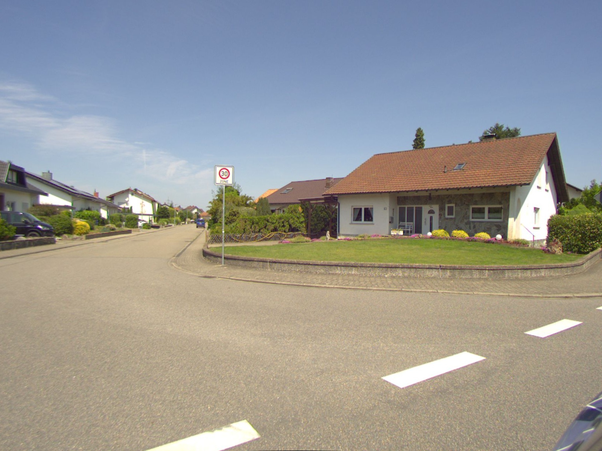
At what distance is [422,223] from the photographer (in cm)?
2688

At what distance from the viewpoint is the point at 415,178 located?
2647cm

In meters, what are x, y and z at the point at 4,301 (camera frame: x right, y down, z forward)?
(-5.38, 1.32, 6.77)

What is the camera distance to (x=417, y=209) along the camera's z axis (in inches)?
1065

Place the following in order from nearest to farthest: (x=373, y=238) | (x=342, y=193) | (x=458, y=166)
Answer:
1. (x=373, y=238)
2. (x=458, y=166)
3. (x=342, y=193)

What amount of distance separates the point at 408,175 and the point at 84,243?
22.7m

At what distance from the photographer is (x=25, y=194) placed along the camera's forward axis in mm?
38328

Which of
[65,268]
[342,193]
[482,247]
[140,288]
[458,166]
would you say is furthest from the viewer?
[342,193]

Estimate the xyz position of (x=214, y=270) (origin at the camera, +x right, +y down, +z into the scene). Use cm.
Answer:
(-272, 136, 1173)

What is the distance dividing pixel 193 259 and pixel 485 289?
10.5 meters

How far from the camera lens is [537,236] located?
25.2 m

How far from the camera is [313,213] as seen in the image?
33.3m

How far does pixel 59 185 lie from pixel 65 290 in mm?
57154

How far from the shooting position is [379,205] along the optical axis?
27622mm

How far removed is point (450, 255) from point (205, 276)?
416 inches

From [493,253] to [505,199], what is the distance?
7.67 meters

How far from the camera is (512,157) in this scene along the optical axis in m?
24.1

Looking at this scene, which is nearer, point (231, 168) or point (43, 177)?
point (231, 168)

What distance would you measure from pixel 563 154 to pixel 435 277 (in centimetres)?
2450

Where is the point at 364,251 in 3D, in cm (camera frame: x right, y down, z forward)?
(290, 117, 1722)

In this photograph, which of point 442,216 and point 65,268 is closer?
point 65,268

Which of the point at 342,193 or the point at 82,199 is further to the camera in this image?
the point at 82,199

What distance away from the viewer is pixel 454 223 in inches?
991
